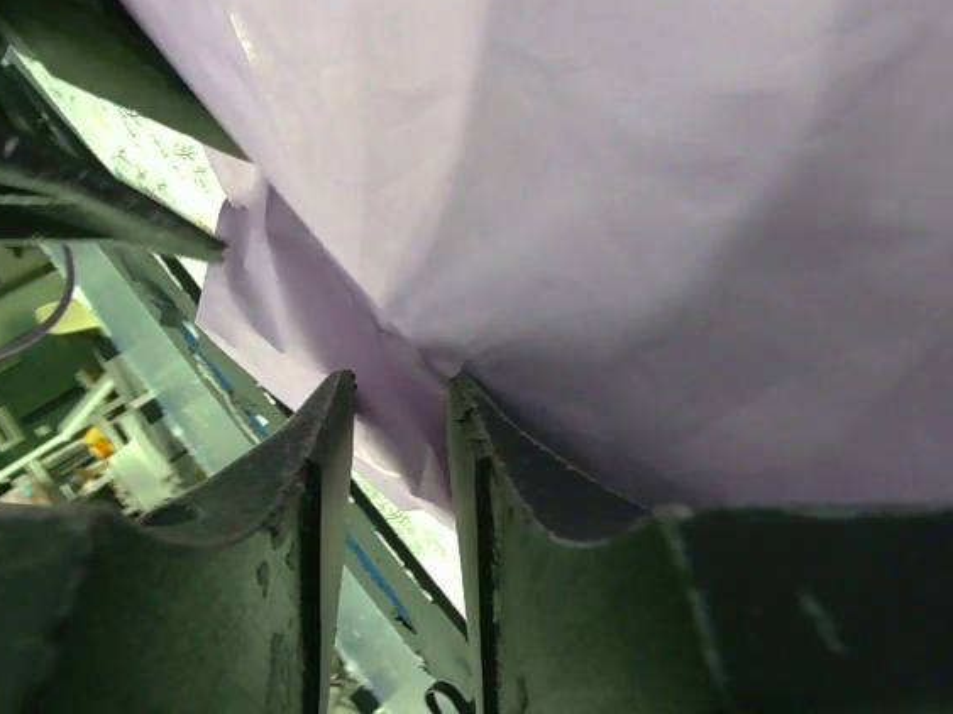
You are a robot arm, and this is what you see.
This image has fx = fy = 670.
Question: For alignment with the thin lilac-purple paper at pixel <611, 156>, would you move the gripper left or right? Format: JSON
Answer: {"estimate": "right"}

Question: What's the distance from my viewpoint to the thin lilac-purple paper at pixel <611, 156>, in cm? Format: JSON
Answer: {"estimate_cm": 9.3}

